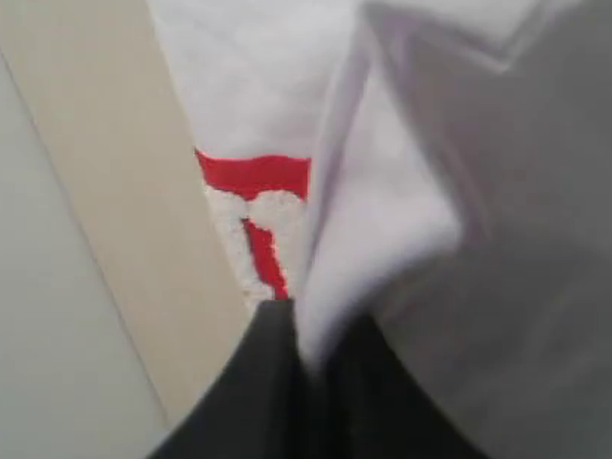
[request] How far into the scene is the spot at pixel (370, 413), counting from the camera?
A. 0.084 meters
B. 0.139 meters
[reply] A
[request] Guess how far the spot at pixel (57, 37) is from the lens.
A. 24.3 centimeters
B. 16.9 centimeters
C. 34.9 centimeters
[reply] C
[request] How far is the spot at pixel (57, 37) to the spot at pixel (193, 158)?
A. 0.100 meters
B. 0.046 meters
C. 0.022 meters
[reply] A
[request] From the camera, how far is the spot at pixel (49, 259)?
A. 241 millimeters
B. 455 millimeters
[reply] B
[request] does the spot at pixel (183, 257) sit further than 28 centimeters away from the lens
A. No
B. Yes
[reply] B
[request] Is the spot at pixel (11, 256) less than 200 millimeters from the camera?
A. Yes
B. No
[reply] B
